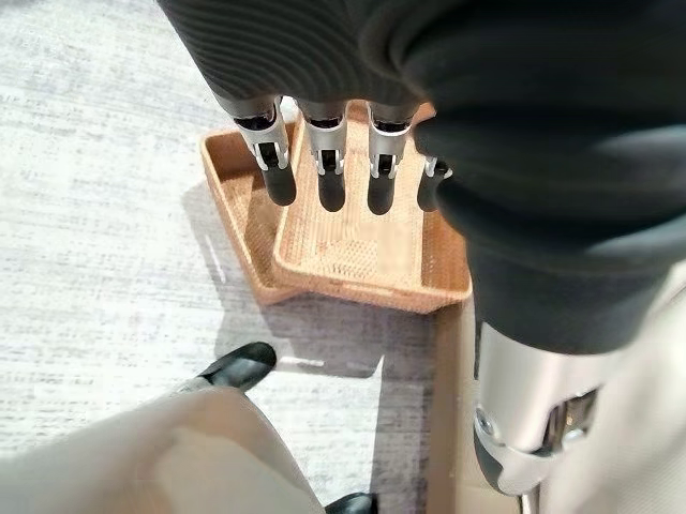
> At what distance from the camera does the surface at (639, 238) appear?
5 cm
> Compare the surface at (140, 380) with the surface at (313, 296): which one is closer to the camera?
The surface at (140, 380)
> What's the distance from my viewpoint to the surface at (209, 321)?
60 cm
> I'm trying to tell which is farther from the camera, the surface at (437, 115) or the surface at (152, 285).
The surface at (152, 285)
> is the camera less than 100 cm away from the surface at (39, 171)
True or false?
True
